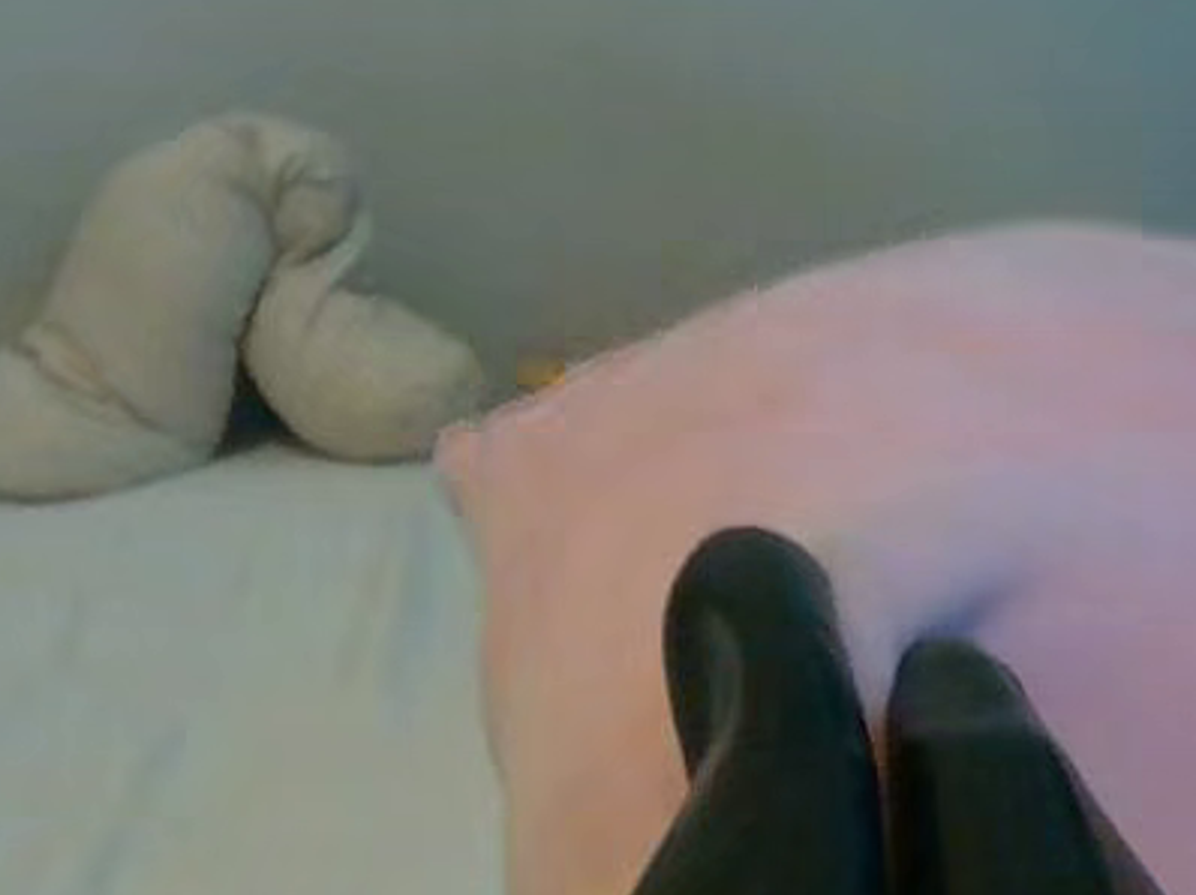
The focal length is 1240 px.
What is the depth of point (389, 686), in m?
0.734
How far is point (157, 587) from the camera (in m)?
0.864
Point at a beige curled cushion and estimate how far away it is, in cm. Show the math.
Location: (190, 304)
Edges: (164, 141), (200, 464)
Size in the image = √((200 − 164)² + (464 − 141)²) = 325 px
Actual size ≈ 27.2 cm
Distance = focal length × actual size ÷ size in the image = 1240 × 27.2 ÷ 325 = 103.8 cm
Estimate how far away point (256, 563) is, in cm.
89.9
